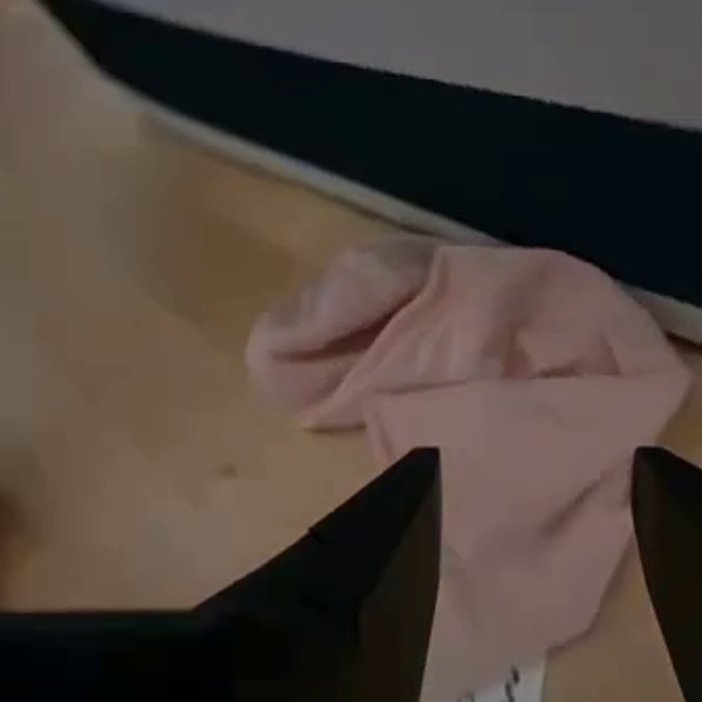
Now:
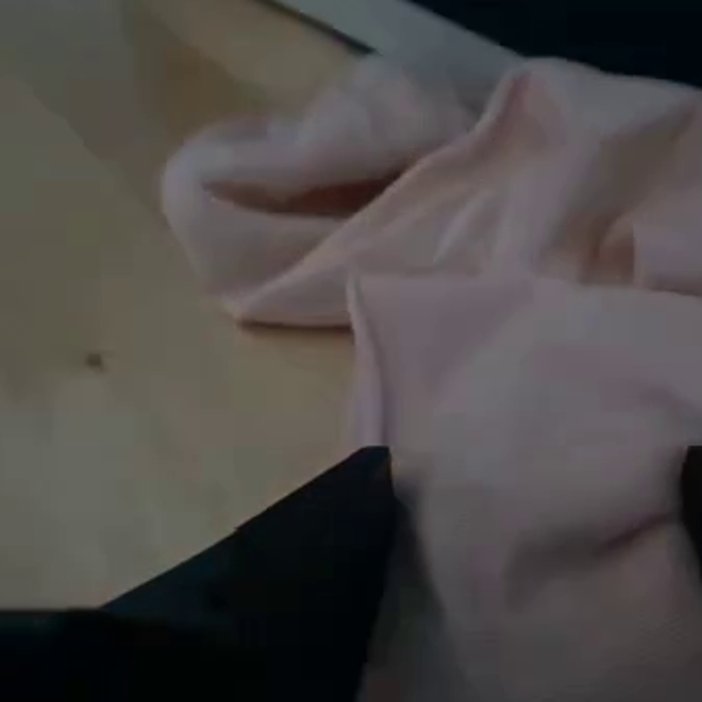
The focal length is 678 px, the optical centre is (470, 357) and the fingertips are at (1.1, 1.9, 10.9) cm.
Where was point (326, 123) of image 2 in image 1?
[334, 297]
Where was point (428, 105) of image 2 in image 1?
[393, 275]
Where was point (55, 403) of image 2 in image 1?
[212, 501]
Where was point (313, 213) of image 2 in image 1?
[338, 353]
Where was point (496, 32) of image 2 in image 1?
[426, 203]
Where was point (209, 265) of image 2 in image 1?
[284, 399]
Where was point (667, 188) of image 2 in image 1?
[544, 311]
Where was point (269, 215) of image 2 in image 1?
[313, 362]
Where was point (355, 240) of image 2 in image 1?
[367, 371]
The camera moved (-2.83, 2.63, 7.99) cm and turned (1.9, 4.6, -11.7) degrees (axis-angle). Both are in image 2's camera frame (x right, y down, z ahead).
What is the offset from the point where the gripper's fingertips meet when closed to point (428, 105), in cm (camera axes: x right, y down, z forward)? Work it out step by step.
In image 1: (393, 275)
Lens distortion: small
With the camera's turn undone = (393, 275) rotated by (-1.9, -4.6, 11.7) degrees = (354, 277)
Disparity in y = 277 - 105 = 172 px
Pixels from centre = 277 - 357 = -80 px
Depth = (focal length · move down - pixels from centre · move ahead) / disparity = (678 · 2.63 - (-80) · 7.99) / 172 = (1783.14 - (-639.2)) / 172 = 2422.34 / 172 = 14.1 cm
Right of the camera = (x - centre x) · depth / focal length = (428 - 470) · 14.1 / 678 = -0.9 cm
Down from the camera = (y - centre y) · depth / focal length = (105 - 357) · 14.1 / 678 = -5.2 cm
Offset = (right, down, depth) - fingertips = (-0.9, -5.2, 14.1) - (1.1, 1.9, 10.9) = (-2.0, -7.1, 3.2) cm
Between the fingers? no
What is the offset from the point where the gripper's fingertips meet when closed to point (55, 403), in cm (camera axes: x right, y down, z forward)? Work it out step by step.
In image 1: (212, 501)
Lens distortion: small
With the camera's turn undone = (212, 501) rotated by (-1.9, -4.6, 11.7) degrees = (118, 467)
Disparity in y = 467 - 403 = 64 px
Pixels from centre = 467 - 357 = 110 px
Depth = (focal length · move down - pixels from centre · move ahead) / disparity = (678 · 2.63 - 110 · 7.99) / 64 = (1783.14 - 878.9) / 64 = 904.24 / 64 = 14.1 cm
Right of the camera = (x - centre x) · depth / focal length = (55 - 470) · 14.1 / 678 = -8.6 cm
Down from the camera = (y - centre y) · depth / focal length = (403 - 357) · 14.1 / 678 = 1.0 cm
Offset = (right, down, depth) - fingertips = (-8.6, 1.0, 14.1) - (1.1, 1.9, 10.9) = (-9.7, -0.9, 3.2) cm
Between the fingers? no
